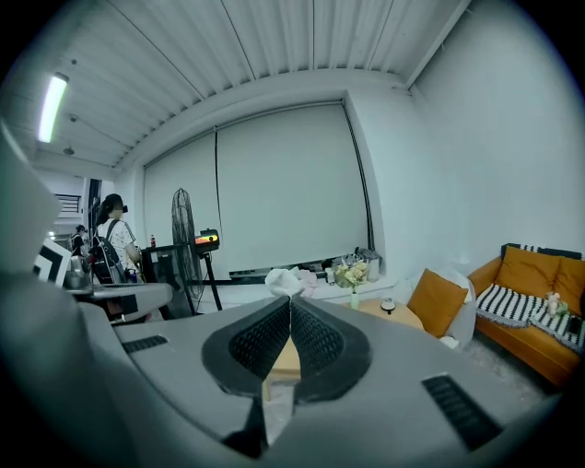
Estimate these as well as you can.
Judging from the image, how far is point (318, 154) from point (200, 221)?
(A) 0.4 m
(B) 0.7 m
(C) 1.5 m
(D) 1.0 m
C

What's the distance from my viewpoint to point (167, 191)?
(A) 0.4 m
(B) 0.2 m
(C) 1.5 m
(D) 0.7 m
C

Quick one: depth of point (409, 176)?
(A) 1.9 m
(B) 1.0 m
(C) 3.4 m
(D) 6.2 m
B

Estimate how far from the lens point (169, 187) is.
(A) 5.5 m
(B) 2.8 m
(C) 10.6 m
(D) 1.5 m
D

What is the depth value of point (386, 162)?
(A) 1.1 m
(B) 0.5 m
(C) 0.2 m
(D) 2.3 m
A

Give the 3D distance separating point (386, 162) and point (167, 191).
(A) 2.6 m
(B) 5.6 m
A

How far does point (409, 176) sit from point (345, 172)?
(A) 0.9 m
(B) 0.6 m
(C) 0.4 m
B

